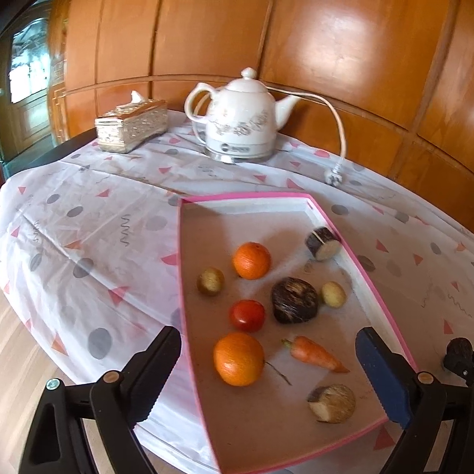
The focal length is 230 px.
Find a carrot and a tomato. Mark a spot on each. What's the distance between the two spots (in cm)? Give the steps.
Carrot: pixel (304, 349), depth ≈ 17.7 cm
Tomato: pixel (247, 313), depth ≈ 18.8 cm
Offset in the image plane ≈ 5.4 cm
Depth offset = 18.8 − 17.7 = 1.1 cm
Distance = √(offset in the image plane² + depth offset²) = √(5.4² + 1.1²) = 5.5 cm
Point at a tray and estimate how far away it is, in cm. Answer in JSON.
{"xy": [262, 428], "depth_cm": 14.5}
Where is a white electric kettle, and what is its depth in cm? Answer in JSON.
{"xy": [243, 120], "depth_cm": 36.1}
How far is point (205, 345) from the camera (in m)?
0.183
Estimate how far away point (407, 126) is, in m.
0.373
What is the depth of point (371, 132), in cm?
42.1
